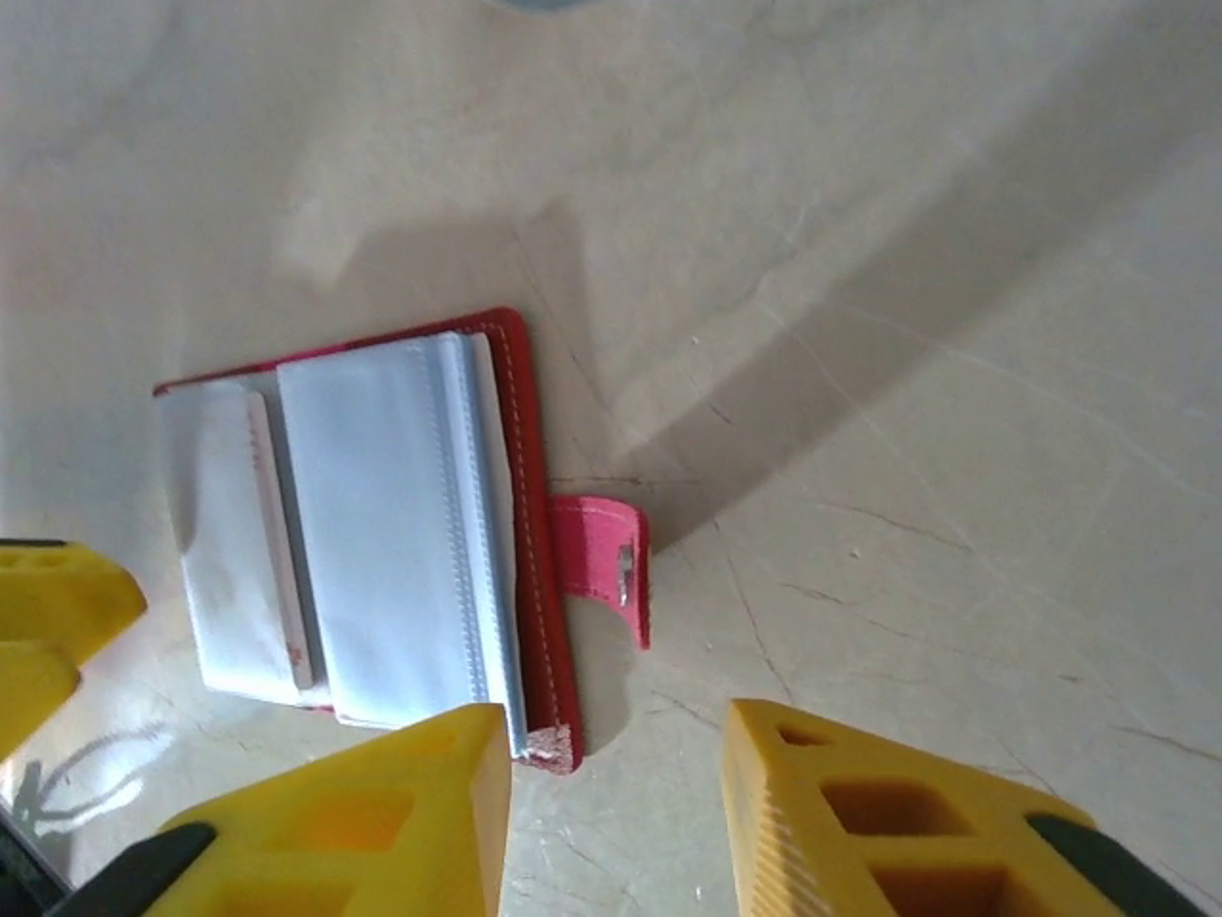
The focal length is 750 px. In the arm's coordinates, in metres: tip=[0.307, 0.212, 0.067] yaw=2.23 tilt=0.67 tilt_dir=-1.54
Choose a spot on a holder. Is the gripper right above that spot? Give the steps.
Holder: at (365, 537)
Spot straight below the gripper: (773, 626)
Offset right in the image ≈ -0.102 m
Offset up in the image ≈ 0.009 m
Image right, in the arm's axes = (cos(yaw), sin(yaw)) = (cos(2.23), sin(2.23)) = (-0.612, 0.790)
Image up, in the arm's axes = (-sin(yaw), cos(yaw)) = (-0.790, -0.612)
Move = offset right × image right + offset up × image up = -0.102 × (-0.612, 0.790) + 0.009 × (-0.790, -0.612) = (0.055, -0.086) m
Goal = tip + move = (0.307, 0.212) + (0.055, -0.086) = (0.362, 0.126) m
Length of the move = √(0.055² + (-0.086)²) = 0.102 m
Lined up (within 0.02 m)? 0.102 ≥ 0.02, so no
